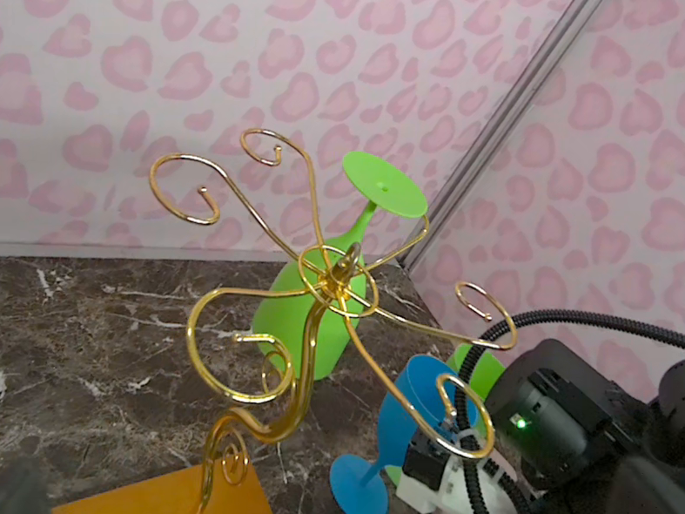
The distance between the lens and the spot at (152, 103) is 0.66 metres.
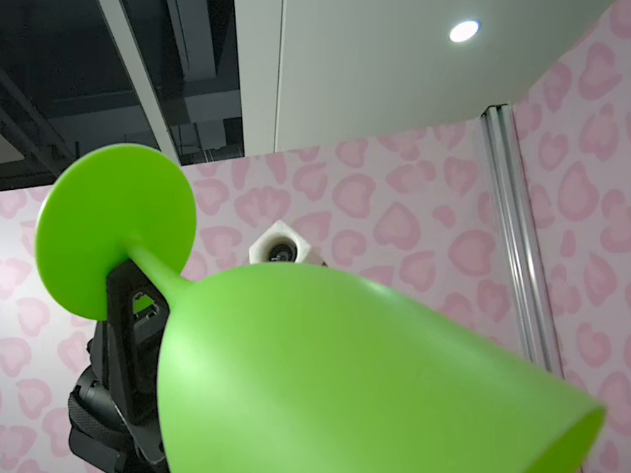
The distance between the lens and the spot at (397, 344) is 0.10 metres.
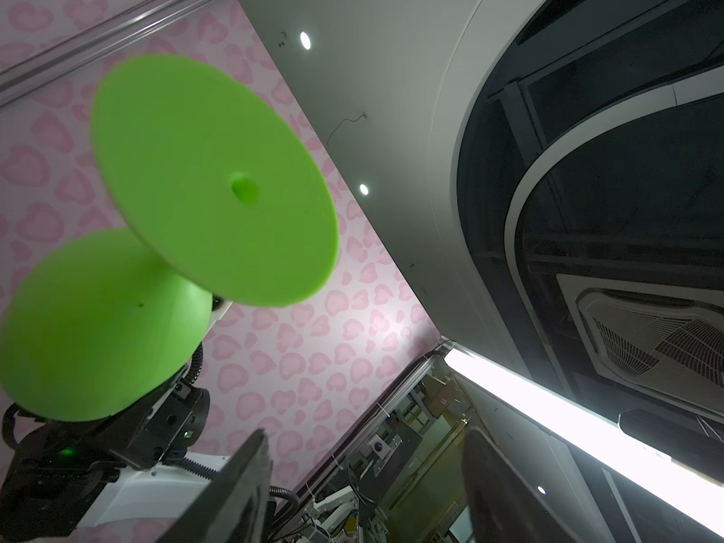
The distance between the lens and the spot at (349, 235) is 0.85 metres.
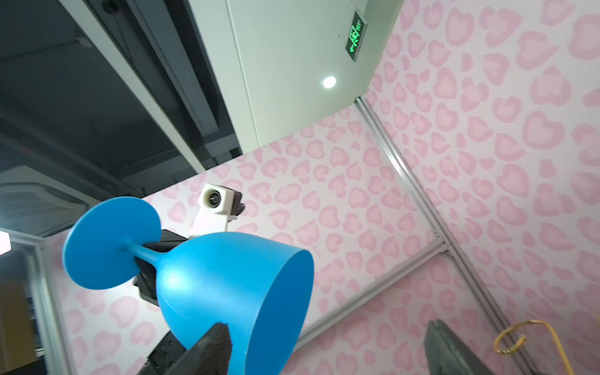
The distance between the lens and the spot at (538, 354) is 0.63 metres.
